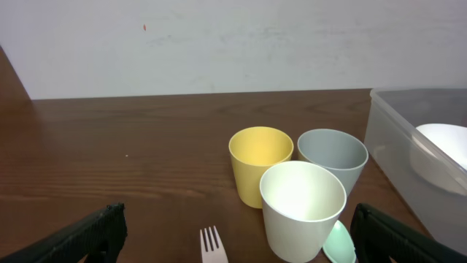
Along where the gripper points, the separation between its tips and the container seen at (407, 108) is 26.6 cm.
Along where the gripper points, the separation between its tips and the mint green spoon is 9.5 cm.
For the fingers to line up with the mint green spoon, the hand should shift 10.9 cm right.
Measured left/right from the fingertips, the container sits 26.4 cm right.
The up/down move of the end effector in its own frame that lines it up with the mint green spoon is 14.2 cm down.
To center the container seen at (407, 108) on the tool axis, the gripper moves 26.4 cm right and 5.2 cm down.
